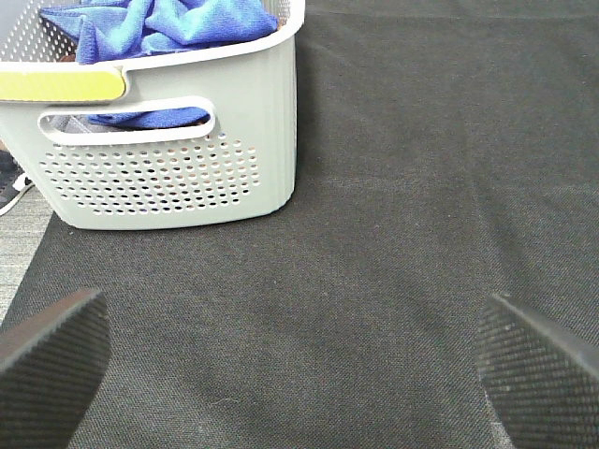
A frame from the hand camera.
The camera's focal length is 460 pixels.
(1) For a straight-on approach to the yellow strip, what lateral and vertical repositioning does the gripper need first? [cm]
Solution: 14.4cm left, 3.9cm up
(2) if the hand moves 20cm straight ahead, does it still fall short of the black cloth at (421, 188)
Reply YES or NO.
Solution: YES
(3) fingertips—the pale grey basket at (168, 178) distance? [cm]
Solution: 29.2cm
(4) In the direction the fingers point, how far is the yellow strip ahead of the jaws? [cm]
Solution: 20.0cm
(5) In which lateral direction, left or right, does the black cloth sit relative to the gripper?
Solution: Right
